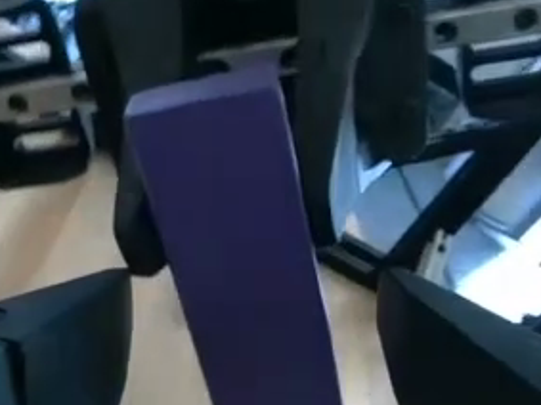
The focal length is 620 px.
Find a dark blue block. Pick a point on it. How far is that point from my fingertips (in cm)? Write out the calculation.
Where the fingertips would meet: pixel (256, 300), depth ≈ 11.0 cm
Dark blue block: pixel (207, 128), depth ≈ 9.7 cm
Ahead = object depth - fingertip depth = 9.7 - 11.0 = -1.3 cm
Right of the fingertips ≈ -0.9 cm
Down from the fingertips ≈ -2.9 cm
Total distance = √(ahead² + right² + down²) = √((-1.3)² + (-0.9)² + (-2.9)²) = 3.3 cm
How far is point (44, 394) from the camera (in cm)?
6.8
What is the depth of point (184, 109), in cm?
9.6
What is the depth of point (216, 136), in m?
0.097
